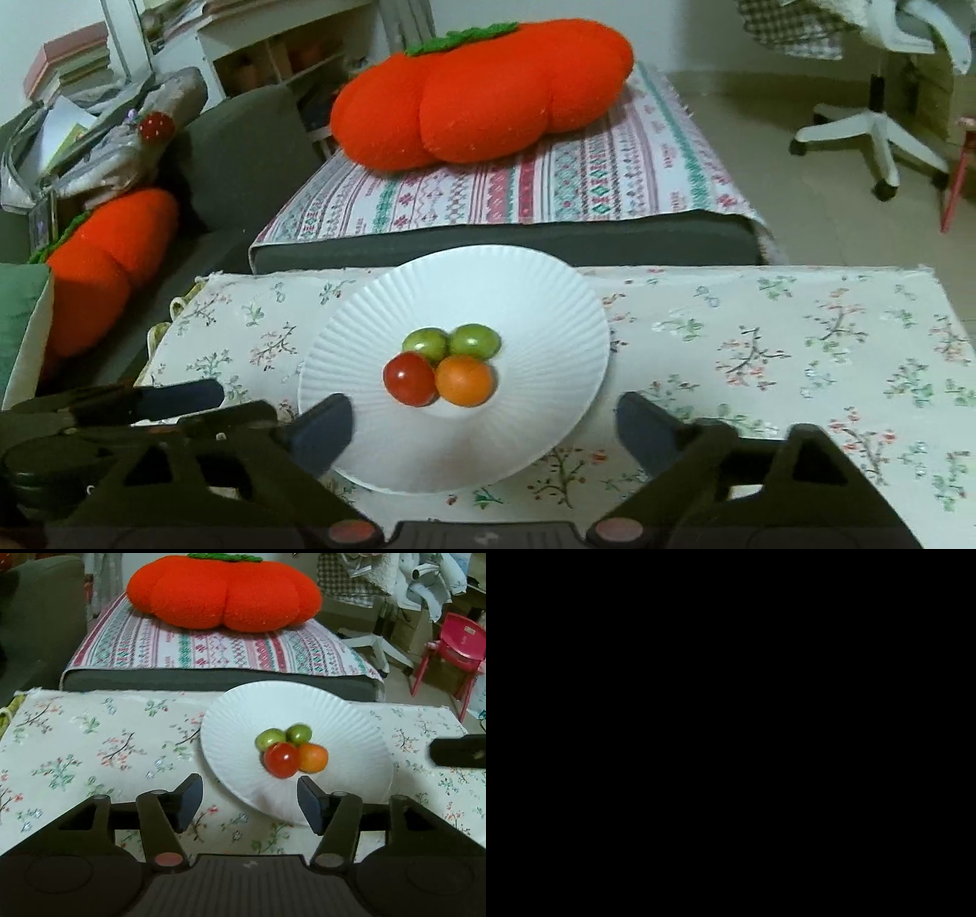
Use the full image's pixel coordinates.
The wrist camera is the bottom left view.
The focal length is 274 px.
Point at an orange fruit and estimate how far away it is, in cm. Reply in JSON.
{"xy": [313, 757], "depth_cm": 28.2}
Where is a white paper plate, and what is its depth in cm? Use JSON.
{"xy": [348, 724], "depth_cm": 33.8}
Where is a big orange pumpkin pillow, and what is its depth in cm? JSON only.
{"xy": [225, 594], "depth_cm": 37.5}
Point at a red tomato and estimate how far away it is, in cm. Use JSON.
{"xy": [281, 761], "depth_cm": 26.9}
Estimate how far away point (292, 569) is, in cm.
47.4
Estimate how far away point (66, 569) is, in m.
0.367
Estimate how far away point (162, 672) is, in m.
0.377
